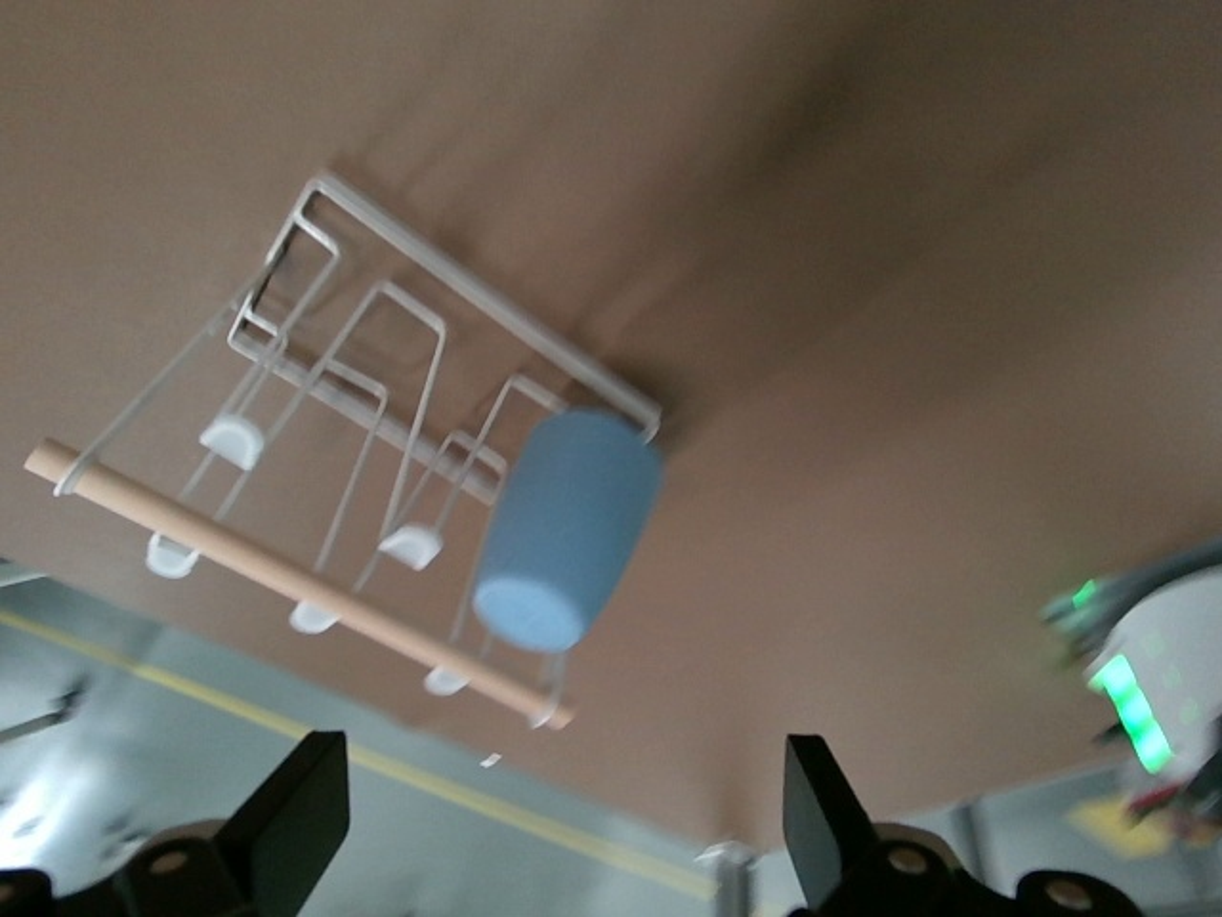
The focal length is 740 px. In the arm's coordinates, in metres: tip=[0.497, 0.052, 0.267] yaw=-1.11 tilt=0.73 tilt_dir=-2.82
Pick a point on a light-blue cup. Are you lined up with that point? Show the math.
Light-blue cup: at (568, 530)
Spot straight below the gripper: (661, 196)
Gap right in the image ~ -0.030 m
Gap up in the image ~ -0.102 m
Image right, in the arm's axes = (cos(yaw), sin(yaw)) = (cos(-1.11), sin(-1.11)) = (0.445, -0.896)
Image up, in the arm's axes = (-sin(yaw), cos(yaw)) = (0.896, 0.445)
Move = gap right * image right + gap up * image up = -0.030 * (0.445, -0.896) + (-0.102) * (0.896, 0.445) = (-0.105, -0.019) m
New position = tip + move = (0.497, 0.052) + (-0.105, -0.019) = (0.392, 0.033) m
Length of the move = sqrt((-0.105)**2 + (-0.019)**2) = 0.107 m
Lined up (within 0.02 m)? 0.107 >= 0.02, so no
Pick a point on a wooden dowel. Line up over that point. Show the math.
Wooden dowel: at (289, 575)
Spot straight below the gripper: (661, 196)
Gap right in the image ~ -0.140 m
Gap up in the image ~ -0.090 m
Image right, in the arm's axes = (cos(yaw), sin(yaw)) = (cos(-1.11), sin(-1.11)) = (0.445, -0.896)
Image up, in the arm's axes = (-sin(yaw), cos(yaw)) = (0.896, 0.445)
Move = gap right * image right + gap up * image up = -0.140 * (0.445, -0.896) + (-0.090) * (0.896, 0.445) = (-0.143, 0.085) m
New position = tip + move = (0.497, 0.052) + (-0.143, 0.085) = (0.354, 0.137) m
Length of the move = sqrt((-0.143)**2 + 0.085**2) = 0.166 m
Lined up to begin with (within 0.02 m)? 0.166 >= 0.02, so no
